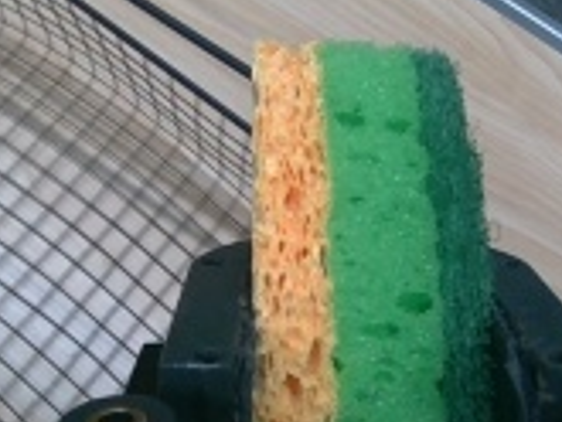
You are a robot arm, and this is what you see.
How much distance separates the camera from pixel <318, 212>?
8.0 cm

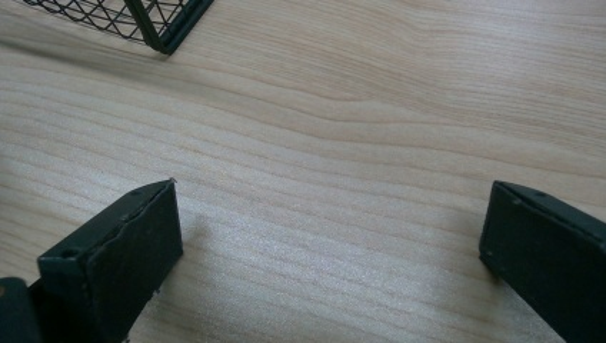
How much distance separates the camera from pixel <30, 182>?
10.7 cm

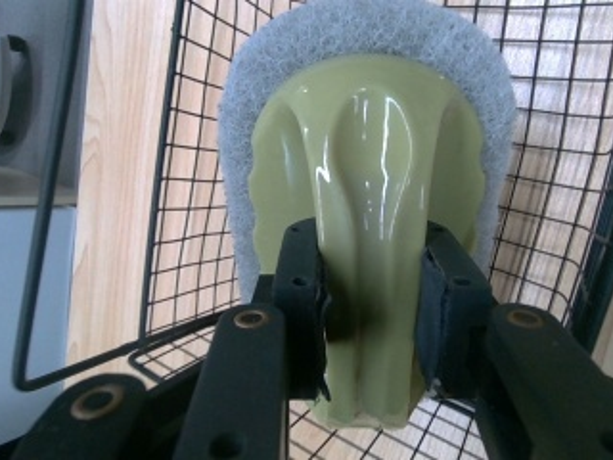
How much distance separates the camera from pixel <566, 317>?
15.8 cm

